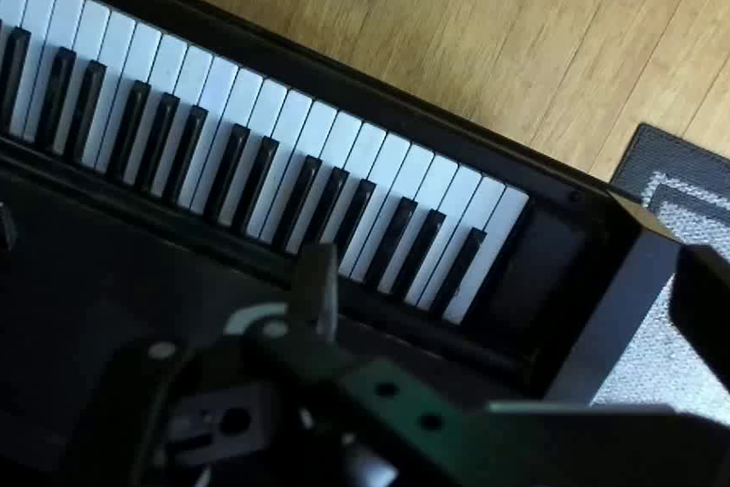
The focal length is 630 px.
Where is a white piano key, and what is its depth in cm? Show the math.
Location: (514, 198)
Opposite edges: (448, 320), (518, 190)
Span in the image = √((518 - 448)² + (320 - 190)²) = 148 px
Physical span ≈ 14.3 cm
Distance from the camera = focal length · physical span / span in the image = 630 · 14.3 / 148 = 60.9 cm
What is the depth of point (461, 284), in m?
0.592
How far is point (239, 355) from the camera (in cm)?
11.6
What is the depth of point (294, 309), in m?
0.128
